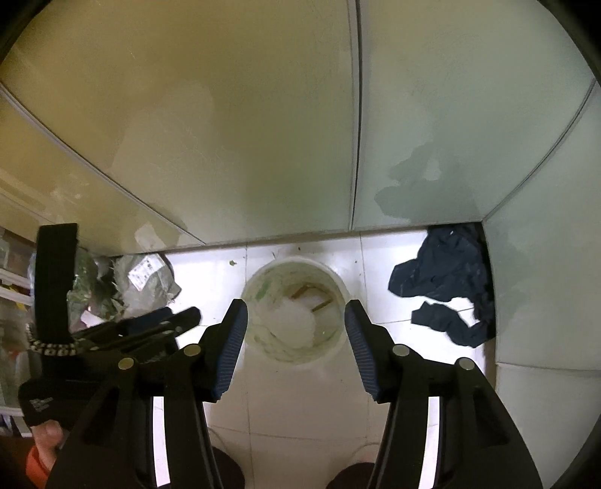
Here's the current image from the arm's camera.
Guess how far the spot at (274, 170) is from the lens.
25.3 cm
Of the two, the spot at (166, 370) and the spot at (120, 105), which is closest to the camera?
The spot at (166, 370)
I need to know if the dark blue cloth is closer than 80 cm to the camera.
Yes
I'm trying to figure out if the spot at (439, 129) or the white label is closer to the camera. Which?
The spot at (439, 129)
